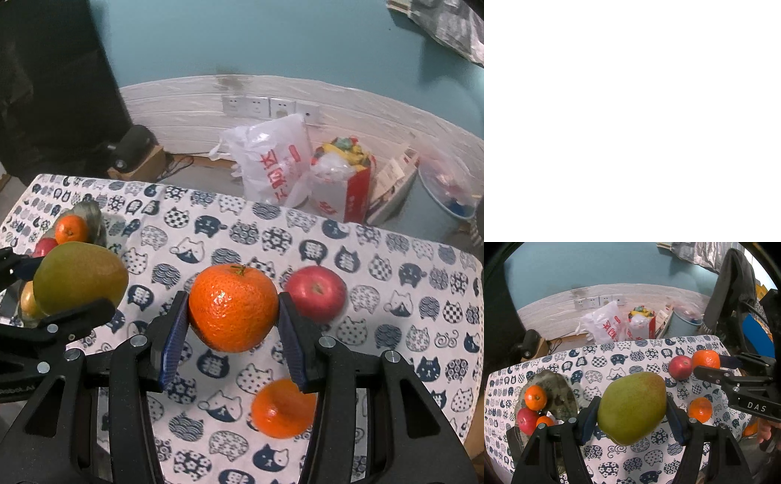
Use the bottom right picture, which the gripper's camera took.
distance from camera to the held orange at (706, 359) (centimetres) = 12.5
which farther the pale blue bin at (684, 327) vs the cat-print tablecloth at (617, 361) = pale blue bin
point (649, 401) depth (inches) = 3.4
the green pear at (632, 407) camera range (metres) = 0.080
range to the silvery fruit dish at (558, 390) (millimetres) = 247
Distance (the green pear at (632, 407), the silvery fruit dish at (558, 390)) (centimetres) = 25.5
